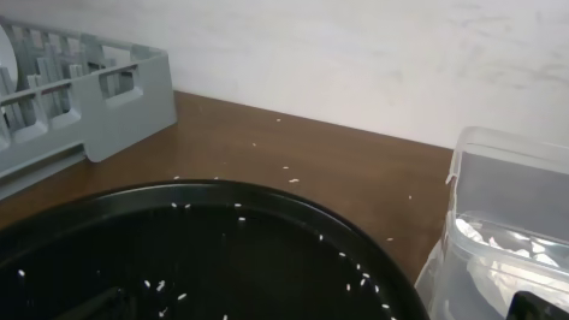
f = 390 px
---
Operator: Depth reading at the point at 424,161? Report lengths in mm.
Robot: 543 millimetres.
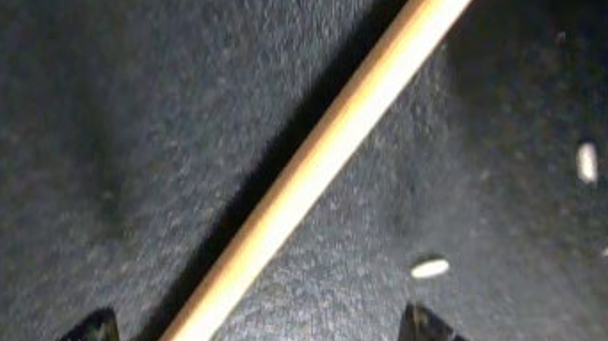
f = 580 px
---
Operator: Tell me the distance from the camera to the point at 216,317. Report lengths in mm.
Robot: 110 millimetres.
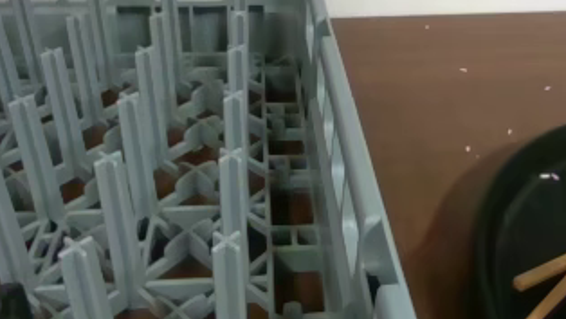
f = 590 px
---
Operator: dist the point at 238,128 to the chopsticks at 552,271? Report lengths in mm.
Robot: 187 millimetres.
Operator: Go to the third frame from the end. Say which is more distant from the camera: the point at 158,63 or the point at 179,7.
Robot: The point at 179,7.
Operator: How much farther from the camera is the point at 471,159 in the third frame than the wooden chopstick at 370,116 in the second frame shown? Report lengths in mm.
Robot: 320 millimetres.
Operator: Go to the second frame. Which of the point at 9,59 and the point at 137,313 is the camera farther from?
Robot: The point at 137,313.
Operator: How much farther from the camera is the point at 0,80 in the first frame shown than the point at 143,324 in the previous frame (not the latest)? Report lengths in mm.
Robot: 453 millimetres.
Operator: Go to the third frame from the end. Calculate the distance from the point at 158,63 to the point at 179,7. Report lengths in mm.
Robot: 160 millimetres.
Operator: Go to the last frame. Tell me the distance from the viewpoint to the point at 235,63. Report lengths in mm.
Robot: 389 millimetres.
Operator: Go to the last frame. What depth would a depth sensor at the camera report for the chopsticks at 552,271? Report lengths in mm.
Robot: 314 millimetres.
